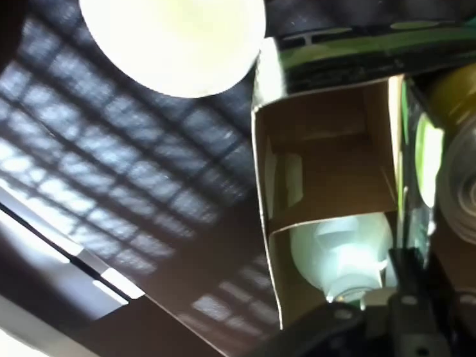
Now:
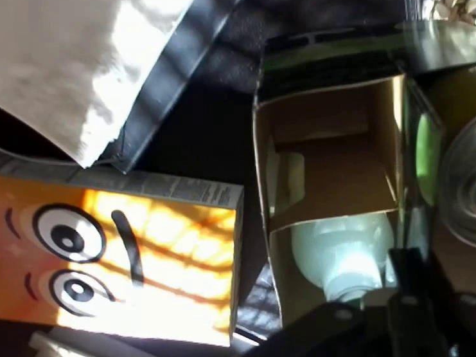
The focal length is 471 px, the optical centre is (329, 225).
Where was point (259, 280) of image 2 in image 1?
[4, 86]
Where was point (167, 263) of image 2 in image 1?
out of view
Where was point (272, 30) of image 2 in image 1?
out of view
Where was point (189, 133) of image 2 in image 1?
out of view
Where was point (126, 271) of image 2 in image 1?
out of view
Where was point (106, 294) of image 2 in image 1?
out of view
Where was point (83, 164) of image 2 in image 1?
out of view
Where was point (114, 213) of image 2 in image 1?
out of view
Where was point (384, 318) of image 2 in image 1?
on the gripper
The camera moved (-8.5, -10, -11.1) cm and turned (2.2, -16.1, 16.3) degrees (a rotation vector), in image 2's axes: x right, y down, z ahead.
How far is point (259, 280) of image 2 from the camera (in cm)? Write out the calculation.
Same point in image 1: (4, 86)
Lens distortion: small
Without the rotation = (4, 86) rotated by (-2.2, 16.1, -16.3) degrees = (153, 189)
Disparity in x = 153 - 259 = -106 px
Pixels from centre = 153 - 329 = -176 px
Depth = (focal length * move right - pixels from centre * move ahead) / disparity = (471 * (-8.5) - (-176) * (-11.1)) / (-106) = (-4003.5 - 1953.6) / (-106) = -5957.1 / (-106) = 56.2 cm
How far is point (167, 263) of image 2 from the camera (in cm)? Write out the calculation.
Same point in image 1: out of view, so can't triangulate
Estimated depth ~ 48.3 cm
